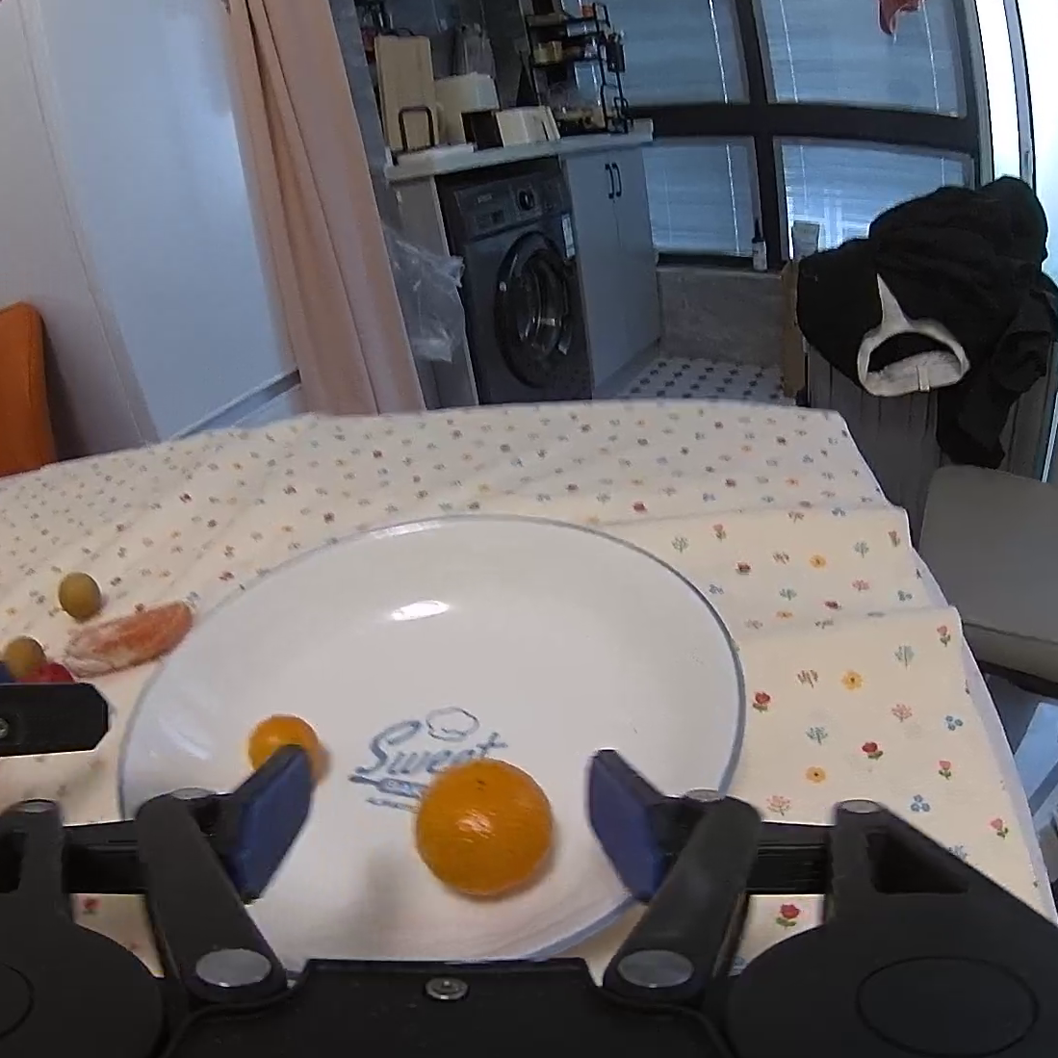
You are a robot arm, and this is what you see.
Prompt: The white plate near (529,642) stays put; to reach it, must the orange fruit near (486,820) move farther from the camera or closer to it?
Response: farther

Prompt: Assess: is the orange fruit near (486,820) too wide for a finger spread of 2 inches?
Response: no

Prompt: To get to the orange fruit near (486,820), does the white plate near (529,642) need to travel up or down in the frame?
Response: down

